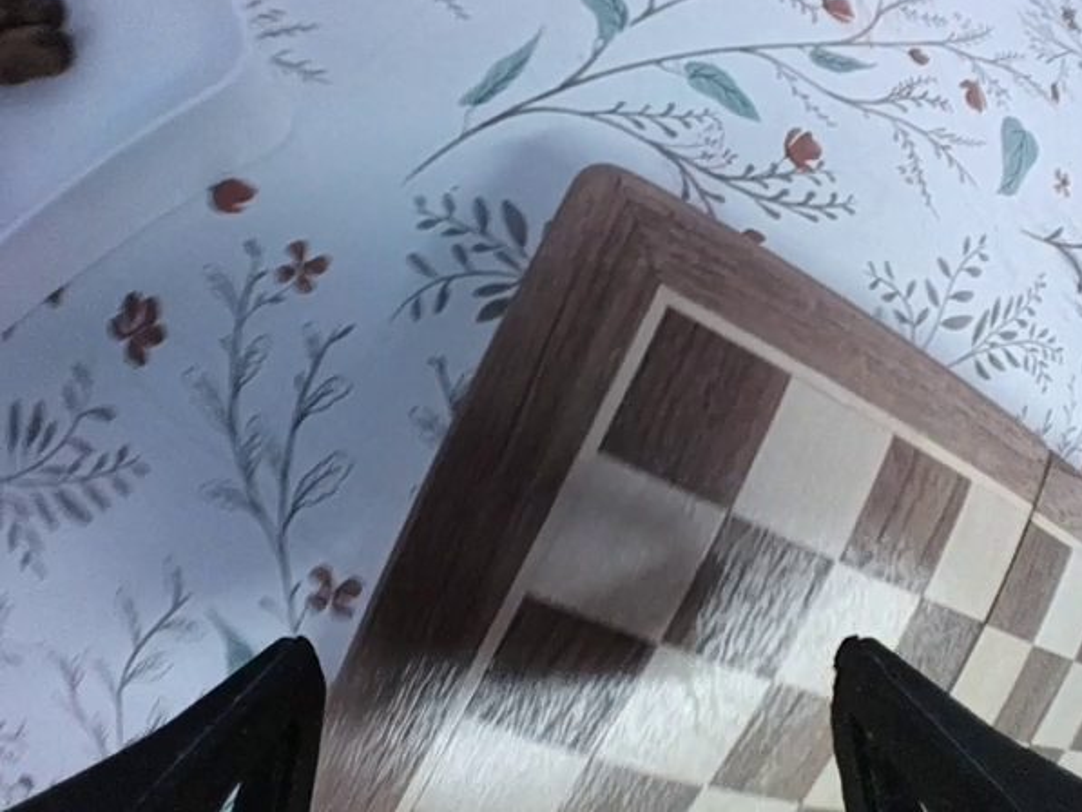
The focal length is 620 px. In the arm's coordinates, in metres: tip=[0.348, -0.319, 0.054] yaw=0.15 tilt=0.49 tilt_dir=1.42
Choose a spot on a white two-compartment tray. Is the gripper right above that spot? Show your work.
White two-compartment tray: pixel (167, 104)
Spot straight below the gripper: (561, 636)
Error right in the picture: about -0.097 m
Error up in the picture: about 0.120 m
Picture right, in the arm's axes = (cos(yaw), sin(yaw)) = (cos(0.15), sin(0.15)) = (0.989, 0.149)
Picture up, in the arm's axes = (-sin(yaw), cos(yaw)) = (-0.149, 0.989)
Move = error right * picture right + error up * picture up = -0.097 * (0.989, 0.149) + 0.120 * (-0.149, 0.989) = (-0.114, 0.104) m
New position = tip + move = (0.348, -0.319) + (-0.114, 0.104) = (0.234, -0.215) m
Length of the move = sqrt((-0.114)^2 + 0.104^2) = 0.154 m
Lined up (within 0.02 m)? 0.154 >= 0.02, so no
